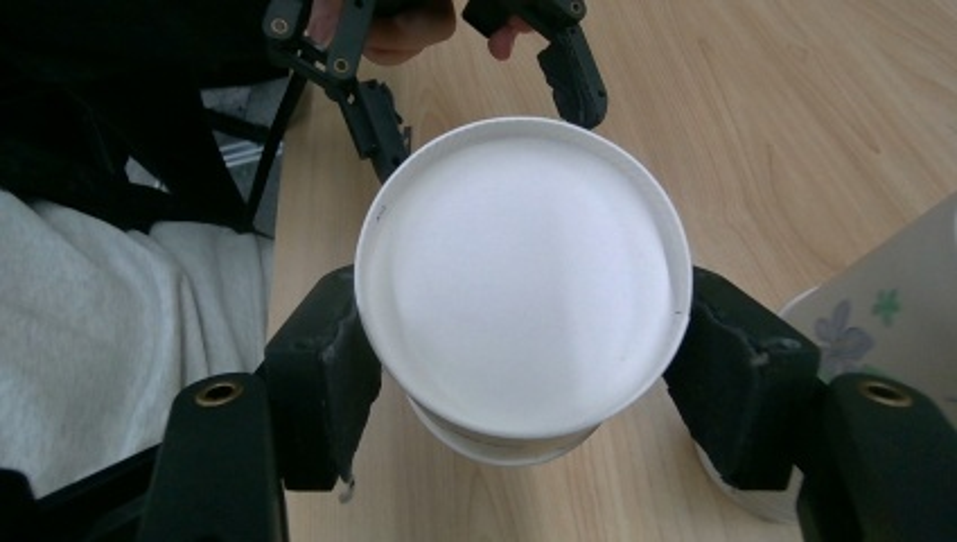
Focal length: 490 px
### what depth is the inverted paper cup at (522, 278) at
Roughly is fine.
The inverted paper cup at (522, 278) sits about 8 cm away.

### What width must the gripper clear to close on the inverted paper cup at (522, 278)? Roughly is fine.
6 cm wide.

